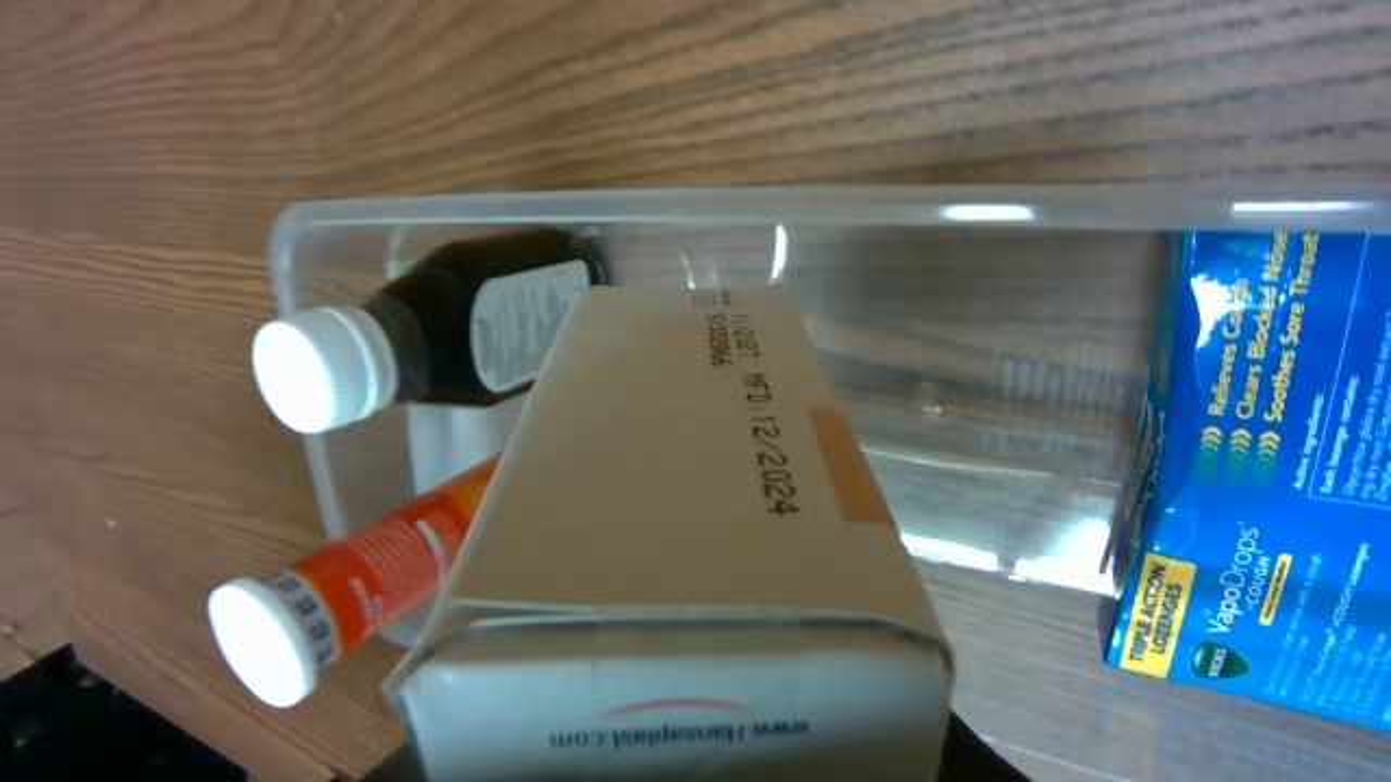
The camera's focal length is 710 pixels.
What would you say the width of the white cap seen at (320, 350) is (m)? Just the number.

0.03

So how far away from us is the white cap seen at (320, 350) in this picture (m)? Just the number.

0.17

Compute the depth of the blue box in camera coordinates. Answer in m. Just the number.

0.15

